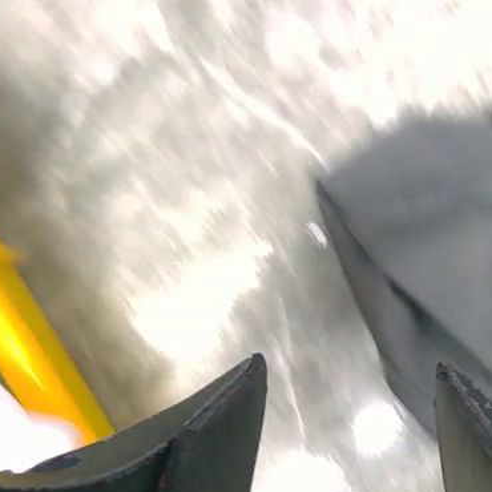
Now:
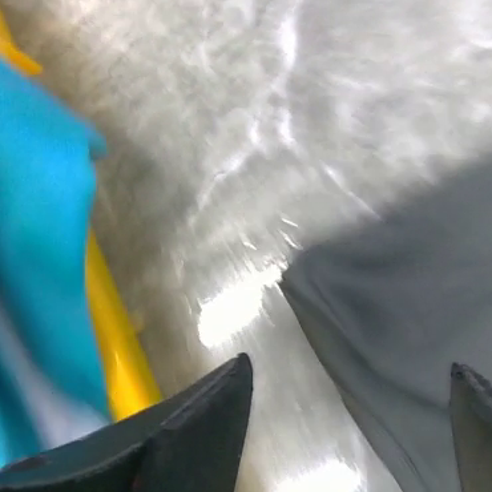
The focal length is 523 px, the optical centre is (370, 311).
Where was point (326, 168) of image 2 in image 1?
[208, 69]
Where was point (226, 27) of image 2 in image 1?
out of view
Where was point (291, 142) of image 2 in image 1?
[167, 44]
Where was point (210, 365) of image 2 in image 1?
[109, 295]
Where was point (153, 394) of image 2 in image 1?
[37, 320]
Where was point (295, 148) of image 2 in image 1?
[172, 50]
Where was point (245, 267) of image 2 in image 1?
[134, 185]
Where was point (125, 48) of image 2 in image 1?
out of view
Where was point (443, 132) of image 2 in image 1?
[330, 20]
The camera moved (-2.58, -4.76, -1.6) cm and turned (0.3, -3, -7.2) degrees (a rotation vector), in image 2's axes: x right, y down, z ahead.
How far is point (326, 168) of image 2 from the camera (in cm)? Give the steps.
Same point in image 1: (208, 69)
Lens distortion: small
With the camera's turn undone = (208, 69) rotated by (-0.3, 3, 7.2) degrees = (269, 59)
Shift in y = 59 - 168 = -109 px
Pixels from centre = 59 - 311 = -252 px
Depth = (focal length · move down - pixels from centre · move ahead) / shift = (523 · (-4.76) - (-252) · (-1.6)) / (-109) = (-2489.48 - 403.2) / (-109) = -2892.68 / (-109) = 26.5 cm
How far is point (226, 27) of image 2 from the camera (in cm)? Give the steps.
Same point in image 1: out of view, so can't triangulate
Depth ≈ 25.1 cm
